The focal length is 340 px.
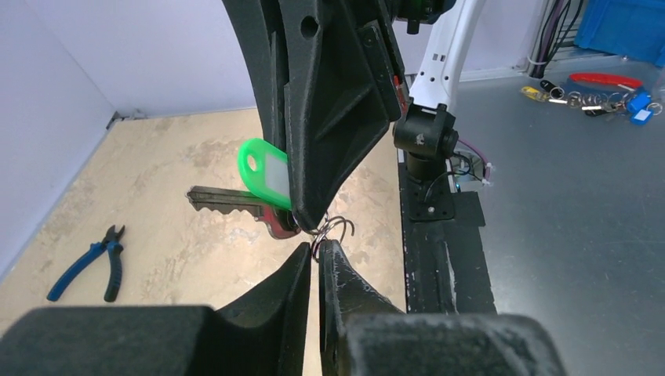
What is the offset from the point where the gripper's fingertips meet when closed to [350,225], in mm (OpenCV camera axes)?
(30, 36, 408)

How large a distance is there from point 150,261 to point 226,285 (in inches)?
6.19

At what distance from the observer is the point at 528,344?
0.03m

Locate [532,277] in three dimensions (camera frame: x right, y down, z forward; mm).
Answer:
(264, 119, 451)

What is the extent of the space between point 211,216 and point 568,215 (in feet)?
1.92

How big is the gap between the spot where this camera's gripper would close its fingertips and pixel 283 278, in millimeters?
51

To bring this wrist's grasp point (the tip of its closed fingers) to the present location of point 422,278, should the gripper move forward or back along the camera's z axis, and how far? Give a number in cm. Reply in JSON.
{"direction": "forward", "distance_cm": 33.2}

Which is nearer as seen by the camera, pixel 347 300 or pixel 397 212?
pixel 347 300

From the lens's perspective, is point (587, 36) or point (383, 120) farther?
point (587, 36)

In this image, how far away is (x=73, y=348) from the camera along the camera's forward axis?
0.100ft

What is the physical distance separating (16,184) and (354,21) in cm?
82.3

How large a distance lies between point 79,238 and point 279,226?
691 millimetres

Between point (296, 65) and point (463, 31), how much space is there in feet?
1.24

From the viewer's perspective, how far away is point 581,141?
58.1 cm

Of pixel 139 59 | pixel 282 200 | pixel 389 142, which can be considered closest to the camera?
pixel 282 200

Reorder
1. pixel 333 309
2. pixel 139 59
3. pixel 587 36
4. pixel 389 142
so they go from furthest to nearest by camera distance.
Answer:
pixel 139 59 > pixel 587 36 > pixel 389 142 > pixel 333 309

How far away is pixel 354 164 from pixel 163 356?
0.451ft

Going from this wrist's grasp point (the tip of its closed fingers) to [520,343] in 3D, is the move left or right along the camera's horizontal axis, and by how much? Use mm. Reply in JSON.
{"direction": "right", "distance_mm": 24}

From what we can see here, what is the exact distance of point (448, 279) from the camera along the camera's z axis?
47.1 centimetres

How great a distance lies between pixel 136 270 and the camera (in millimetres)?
567

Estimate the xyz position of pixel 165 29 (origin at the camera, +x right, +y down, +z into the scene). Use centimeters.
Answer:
(-37.0, -34.5, 72.3)

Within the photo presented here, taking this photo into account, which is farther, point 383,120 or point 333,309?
point 383,120

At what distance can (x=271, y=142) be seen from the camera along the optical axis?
5.62 inches

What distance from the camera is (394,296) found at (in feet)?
1.55

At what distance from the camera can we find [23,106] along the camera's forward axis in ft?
2.25

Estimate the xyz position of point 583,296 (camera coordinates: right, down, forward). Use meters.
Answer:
(0.314, 0.137, 0.427)

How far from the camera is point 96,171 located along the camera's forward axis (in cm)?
75.2
